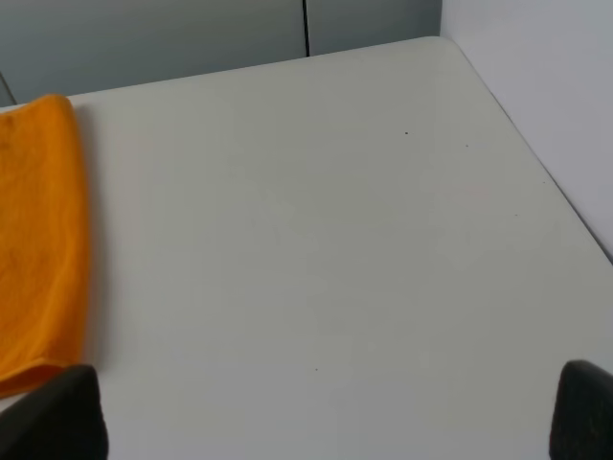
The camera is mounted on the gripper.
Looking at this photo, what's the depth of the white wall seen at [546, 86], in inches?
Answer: around 20.2 in
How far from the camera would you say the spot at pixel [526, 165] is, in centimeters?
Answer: around 53.3 cm
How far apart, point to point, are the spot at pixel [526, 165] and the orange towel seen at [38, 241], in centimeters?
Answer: around 42.9 cm
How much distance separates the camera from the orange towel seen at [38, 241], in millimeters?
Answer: around 490 mm
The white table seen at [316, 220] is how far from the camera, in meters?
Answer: around 0.497 m
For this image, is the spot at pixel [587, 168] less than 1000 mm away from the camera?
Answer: yes
